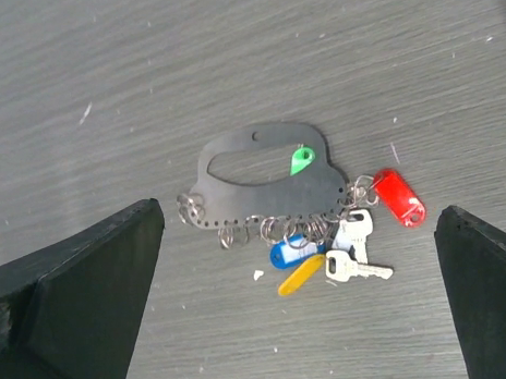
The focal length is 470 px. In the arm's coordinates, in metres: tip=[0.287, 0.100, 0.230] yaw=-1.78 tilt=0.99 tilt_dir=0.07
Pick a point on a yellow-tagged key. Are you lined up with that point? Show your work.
Yellow-tagged key: at (313, 263)
Where the gripper would land if it went straight down: (412, 201)
Offset right in the picture ≈ -0.078 m
Offset up in the picture ≈ -0.049 m
Picture right, in the arm's axes = (cos(yaw), sin(yaw)) = (cos(-1.78), sin(-1.78)) = (-0.208, -0.978)
Picture up, in the arm's axes = (-sin(yaw), cos(yaw)) = (0.978, -0.208)
Move = offset right * picture right + offset up * picture up = -0.078 * (-0.208, -0.978) + (-0.049) * (0.978, -0.208) = (-0.032, 0.086) m
New position = tip + move = (0.287, 0.100) + (-0.032, 0.086) = (0.255, 0.186) m
Distance to move = sqrt((-0.032)^2 + 0.086^2) = 0.092 m
Lined up (within 0.02 m)? 0.092 >= 0.02, so no
